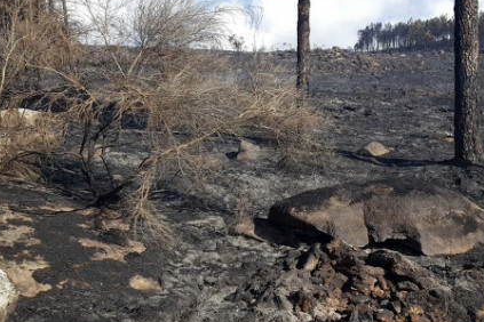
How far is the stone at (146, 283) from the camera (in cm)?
475.0
